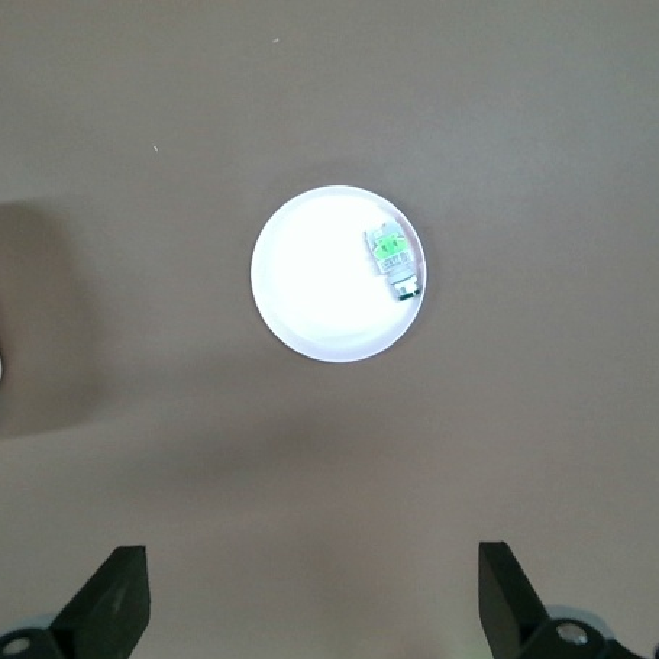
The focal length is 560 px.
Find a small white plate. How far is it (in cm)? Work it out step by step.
Pixel: (323, 297)
Opposite edges: (338, 186), (338, 361)
Size in the image = 361 - 186 = 175 px
True size ~ 18.4 cm
Distance from the camera = focal length * true size / size in the image = 560 * 18.4 / 175 = 58.9 cm
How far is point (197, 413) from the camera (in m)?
0.637
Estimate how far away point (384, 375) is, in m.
0.622
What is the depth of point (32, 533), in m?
0.671
